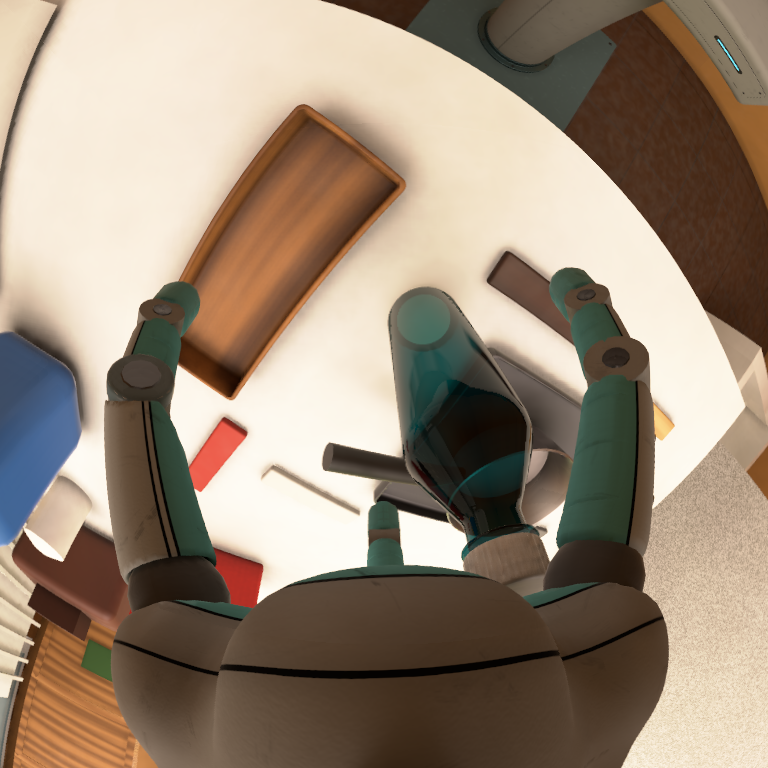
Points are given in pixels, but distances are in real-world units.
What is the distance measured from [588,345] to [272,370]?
257mm

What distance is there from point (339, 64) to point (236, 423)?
33.6 cm

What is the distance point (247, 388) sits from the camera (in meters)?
0.30

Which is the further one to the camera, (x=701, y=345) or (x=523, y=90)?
(x=523, y=90)

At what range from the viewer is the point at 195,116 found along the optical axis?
0.17m

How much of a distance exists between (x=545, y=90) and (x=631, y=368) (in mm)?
908

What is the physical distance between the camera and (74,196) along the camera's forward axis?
17.7 cm

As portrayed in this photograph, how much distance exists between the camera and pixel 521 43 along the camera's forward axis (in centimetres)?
38.8

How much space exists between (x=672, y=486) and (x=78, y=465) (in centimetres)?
106.0

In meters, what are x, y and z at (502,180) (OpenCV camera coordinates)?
(0.089, -0.153, 0.207)

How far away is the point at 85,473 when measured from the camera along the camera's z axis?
374mm

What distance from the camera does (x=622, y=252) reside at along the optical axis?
0.764 feet

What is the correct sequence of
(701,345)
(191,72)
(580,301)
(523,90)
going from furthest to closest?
(523,90)
(701,345)
(191,72)
(580,301)

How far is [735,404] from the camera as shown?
0.35 meters

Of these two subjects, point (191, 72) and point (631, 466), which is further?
point (191, 72)

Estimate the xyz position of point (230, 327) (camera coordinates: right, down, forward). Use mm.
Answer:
(-131, -48, 260)

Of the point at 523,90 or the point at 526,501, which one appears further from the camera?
the point at 523,90

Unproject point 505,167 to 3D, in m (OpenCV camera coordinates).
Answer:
(0.091, -0.162, 0.201)

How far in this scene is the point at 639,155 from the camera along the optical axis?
796mm

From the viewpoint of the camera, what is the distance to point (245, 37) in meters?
0.13

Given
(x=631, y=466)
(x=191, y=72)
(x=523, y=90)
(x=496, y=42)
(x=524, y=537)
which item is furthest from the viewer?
(x=523, y=90)

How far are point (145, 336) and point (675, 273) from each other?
425 mm

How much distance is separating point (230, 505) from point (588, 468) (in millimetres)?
444
